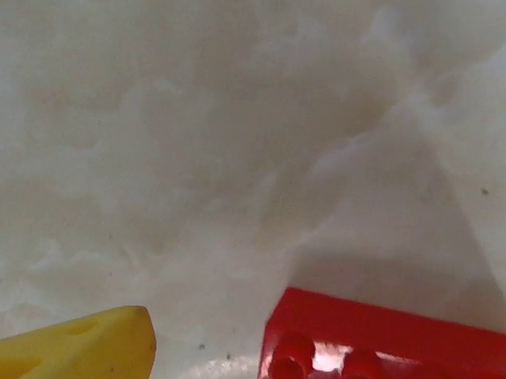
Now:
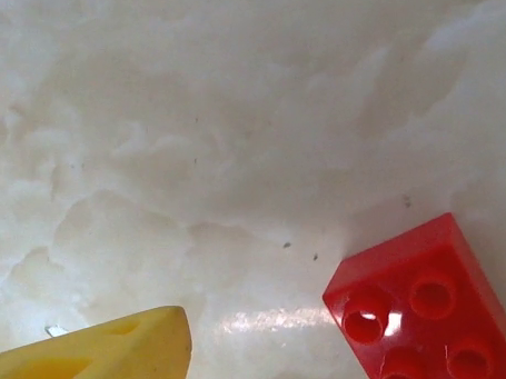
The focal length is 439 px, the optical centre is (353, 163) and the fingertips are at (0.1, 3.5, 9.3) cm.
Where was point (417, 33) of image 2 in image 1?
[302, 163]
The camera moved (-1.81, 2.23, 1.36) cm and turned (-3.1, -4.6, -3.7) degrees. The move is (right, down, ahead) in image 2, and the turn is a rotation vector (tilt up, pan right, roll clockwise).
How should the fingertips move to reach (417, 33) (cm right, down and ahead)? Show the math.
Same point in image 1: (302, 163)
Lens distortion: small
With the camera's turn undone = (302, 163) rotated by (3.1, 4.6, 3.7) degrees = (338, 137)
Parallax in y = 137 − 33 = 104 px
Pixels from centre = 137 − 163 = -26 px
Depth = (focal length × move down − pixels from centre × move ahead) / parallax = (439 × 2.23 − (-26) × 1.36) / 104 = (978.97 − (-35.36)) / 104 = 1014.33 / 104 = 9.8 cm
Right of the camera = (x − centre x) × depth / focal length = (417 − 353) × 9.8 / 439 = 1.4 cm
Down from the camera = (y − centre y) × depth / focal length = (33 − 163) × 9.8 / 439 = -2.9 cm
From the fingertips = (right, down, depth) − fingertips = (1.4, -2.9, 9.8) − (0.1, 3.5, 9.3) = (1.3, -6.4, 0.5) cm
Between the fingers? no
